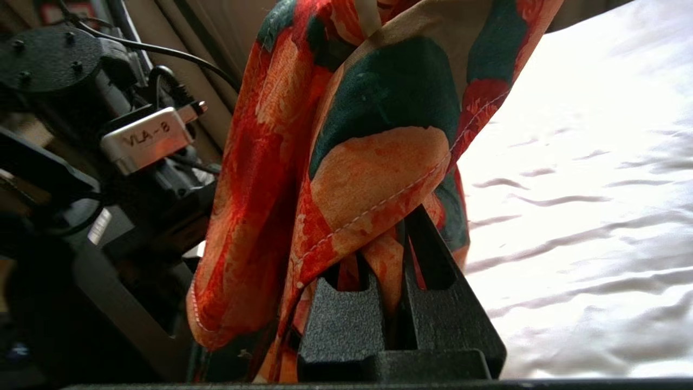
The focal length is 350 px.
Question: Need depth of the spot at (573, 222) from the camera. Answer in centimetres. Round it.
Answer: 40 cm

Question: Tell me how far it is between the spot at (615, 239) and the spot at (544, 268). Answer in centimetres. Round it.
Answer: 8 cm

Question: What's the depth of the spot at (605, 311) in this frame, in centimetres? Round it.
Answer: 33 cm

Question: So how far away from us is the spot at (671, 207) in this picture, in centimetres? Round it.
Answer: 37 cm

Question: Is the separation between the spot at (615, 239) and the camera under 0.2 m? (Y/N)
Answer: N

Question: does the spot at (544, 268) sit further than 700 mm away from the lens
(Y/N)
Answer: N

